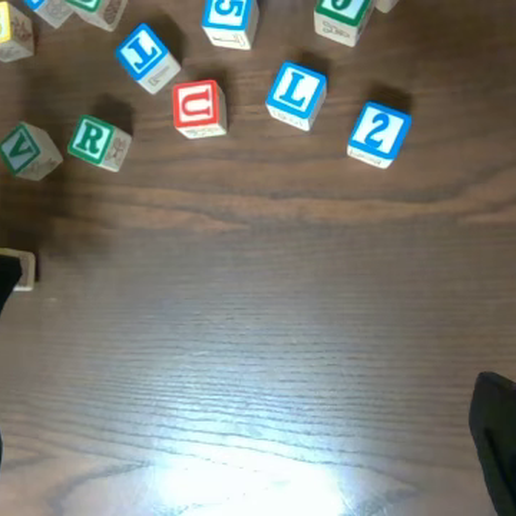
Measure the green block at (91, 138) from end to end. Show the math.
True span ≈ 2.9 cm
Endpoints: (83, 159), (99, 121)
Apparent span = √((99 - 83)² + (159 - 121)²) = 41 px
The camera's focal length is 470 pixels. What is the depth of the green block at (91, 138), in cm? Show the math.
Distance from the camera = focal length · true span / apparent span = 470 · 2.9 / 41 = 33.2 cm
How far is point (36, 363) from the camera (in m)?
0.377
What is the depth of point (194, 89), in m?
0.311
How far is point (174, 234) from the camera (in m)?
0.348
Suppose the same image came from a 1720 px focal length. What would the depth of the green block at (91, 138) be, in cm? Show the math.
Distance from the camera = focal length · true span / apparent span = 1720 · 2.9 / 41 = 121.7 cm
